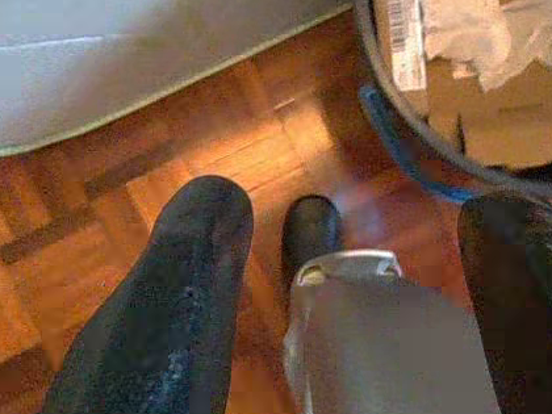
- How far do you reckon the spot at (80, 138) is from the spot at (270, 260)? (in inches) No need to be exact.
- 10 in.
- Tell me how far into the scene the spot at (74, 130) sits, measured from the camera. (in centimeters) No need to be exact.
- 60 cm.
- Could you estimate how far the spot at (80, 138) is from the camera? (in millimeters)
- 623 mm.
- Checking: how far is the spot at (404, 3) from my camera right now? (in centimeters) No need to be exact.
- 43 cm.
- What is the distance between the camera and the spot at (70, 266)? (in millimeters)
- 637 mm.
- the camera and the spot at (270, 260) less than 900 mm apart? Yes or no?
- Yes.
